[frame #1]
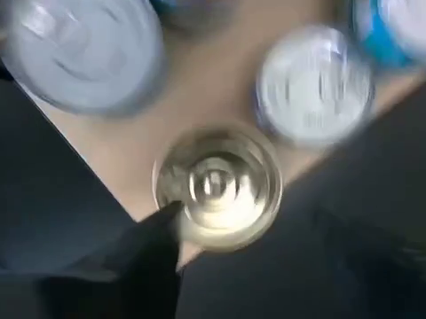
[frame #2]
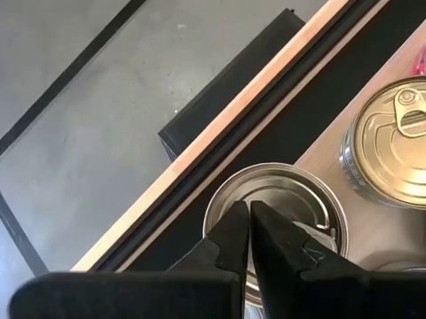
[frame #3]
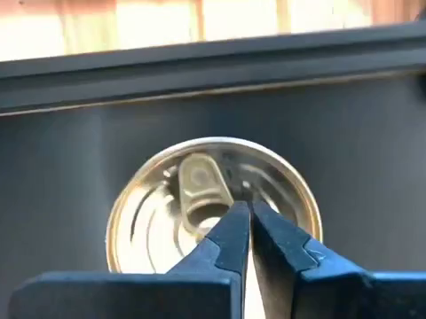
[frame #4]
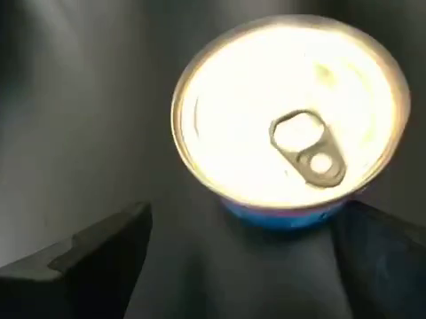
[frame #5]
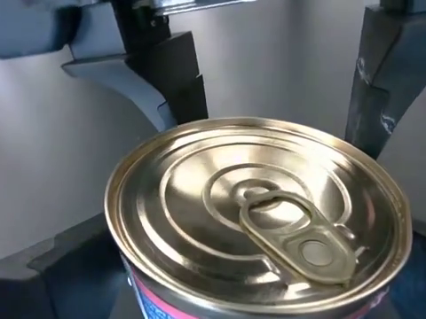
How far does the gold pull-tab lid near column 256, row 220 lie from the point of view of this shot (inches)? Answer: 3.1
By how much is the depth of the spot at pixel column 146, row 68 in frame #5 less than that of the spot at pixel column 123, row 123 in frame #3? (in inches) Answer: 1.4
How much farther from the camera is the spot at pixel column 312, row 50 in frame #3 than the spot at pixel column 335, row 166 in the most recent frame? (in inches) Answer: 1.5
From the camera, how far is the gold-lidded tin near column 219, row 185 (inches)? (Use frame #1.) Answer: 7.4
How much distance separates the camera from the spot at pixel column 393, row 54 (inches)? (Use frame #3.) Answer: 5.1
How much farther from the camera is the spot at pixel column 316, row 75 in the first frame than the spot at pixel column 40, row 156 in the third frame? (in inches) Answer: 1.7
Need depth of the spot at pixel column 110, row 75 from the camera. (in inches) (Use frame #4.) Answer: 8.0
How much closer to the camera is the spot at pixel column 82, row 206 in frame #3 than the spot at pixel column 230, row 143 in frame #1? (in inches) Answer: 1.2
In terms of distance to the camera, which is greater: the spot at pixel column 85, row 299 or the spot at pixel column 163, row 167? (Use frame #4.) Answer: spot at pixel column 163, row 167
